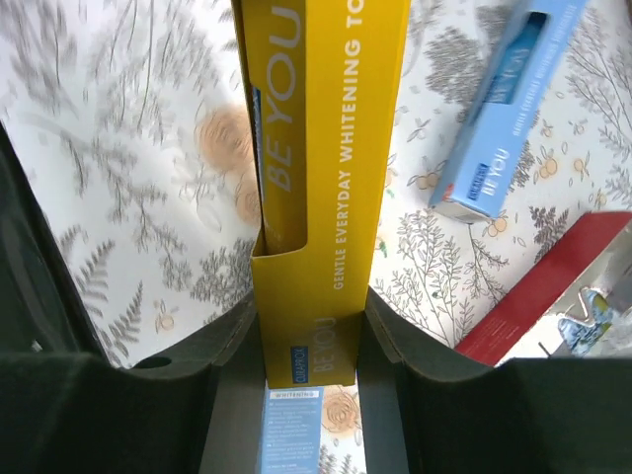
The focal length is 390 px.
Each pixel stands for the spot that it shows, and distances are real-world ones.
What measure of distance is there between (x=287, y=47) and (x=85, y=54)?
0.683 feet

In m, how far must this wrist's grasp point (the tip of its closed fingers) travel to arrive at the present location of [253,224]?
0.102

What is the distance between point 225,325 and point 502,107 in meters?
0.210

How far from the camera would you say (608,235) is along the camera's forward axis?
9.94 inches

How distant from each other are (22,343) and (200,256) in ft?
0.359

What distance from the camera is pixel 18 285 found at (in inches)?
8.48

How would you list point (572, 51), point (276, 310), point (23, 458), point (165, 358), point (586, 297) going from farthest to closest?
point (572, 51)
point (586, 297)
point (276, 310)
point (165, 358)
point (23, 458)

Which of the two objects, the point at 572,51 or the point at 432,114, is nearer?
the point at 432,114

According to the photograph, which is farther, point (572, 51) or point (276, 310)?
point (572, 51)

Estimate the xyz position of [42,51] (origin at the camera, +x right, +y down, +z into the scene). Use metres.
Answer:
(-0.151, -0.105, 0.212)

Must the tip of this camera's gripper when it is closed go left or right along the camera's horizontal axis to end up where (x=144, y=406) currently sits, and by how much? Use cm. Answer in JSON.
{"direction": "left", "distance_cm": 1.9}

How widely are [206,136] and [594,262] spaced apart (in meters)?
0.255

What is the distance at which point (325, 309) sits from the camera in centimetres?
10.7

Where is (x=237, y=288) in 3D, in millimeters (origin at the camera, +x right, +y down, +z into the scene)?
(-48, 29, 239)

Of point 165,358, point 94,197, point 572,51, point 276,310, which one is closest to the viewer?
point 165,358

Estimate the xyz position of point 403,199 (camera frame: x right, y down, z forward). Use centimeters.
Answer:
(5.8, -2.8, 25.9)

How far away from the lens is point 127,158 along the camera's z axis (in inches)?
8.78

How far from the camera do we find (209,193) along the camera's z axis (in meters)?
0.233

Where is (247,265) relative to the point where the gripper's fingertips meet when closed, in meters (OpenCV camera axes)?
(-0.041, -0.004, 0.090)

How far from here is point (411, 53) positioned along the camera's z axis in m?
0.256

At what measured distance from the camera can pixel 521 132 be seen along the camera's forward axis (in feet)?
0.751

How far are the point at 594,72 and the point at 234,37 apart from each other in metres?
0.262

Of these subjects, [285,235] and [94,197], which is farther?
[94,197]

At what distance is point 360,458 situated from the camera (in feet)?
0.851

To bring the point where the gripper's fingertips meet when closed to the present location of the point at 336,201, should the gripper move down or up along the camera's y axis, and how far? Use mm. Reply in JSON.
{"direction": "up", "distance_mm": 28}

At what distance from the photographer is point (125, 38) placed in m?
0.221

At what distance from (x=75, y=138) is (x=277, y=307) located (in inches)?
7.27
